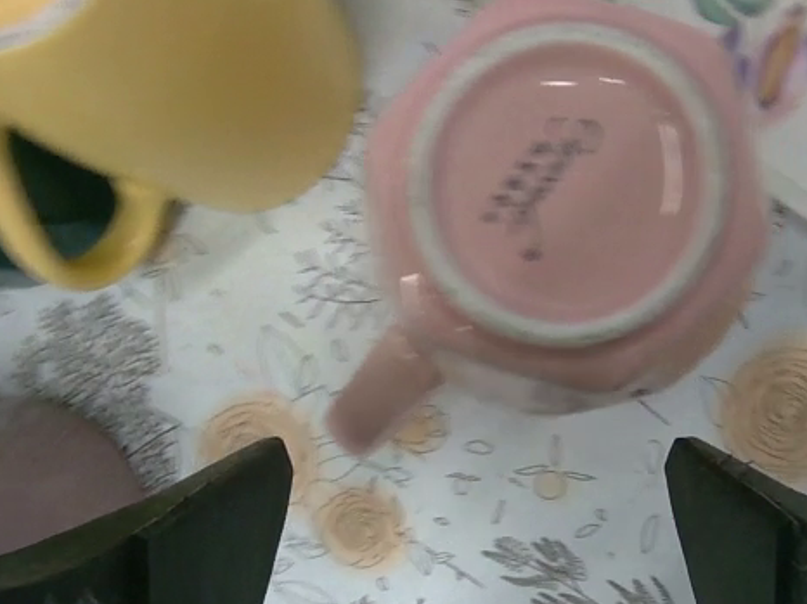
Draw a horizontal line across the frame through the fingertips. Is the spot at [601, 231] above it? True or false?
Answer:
true
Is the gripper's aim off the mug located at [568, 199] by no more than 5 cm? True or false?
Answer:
false
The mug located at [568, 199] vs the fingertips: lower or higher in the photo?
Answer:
higher
